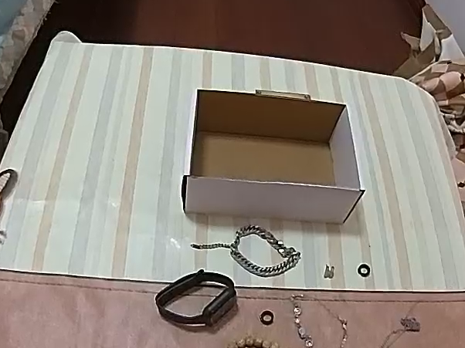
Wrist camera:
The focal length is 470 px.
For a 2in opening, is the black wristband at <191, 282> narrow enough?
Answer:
no
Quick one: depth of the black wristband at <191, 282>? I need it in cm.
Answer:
46.0cm
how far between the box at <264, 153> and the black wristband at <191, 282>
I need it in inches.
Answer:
7.5in
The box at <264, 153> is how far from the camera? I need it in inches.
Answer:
21.9in
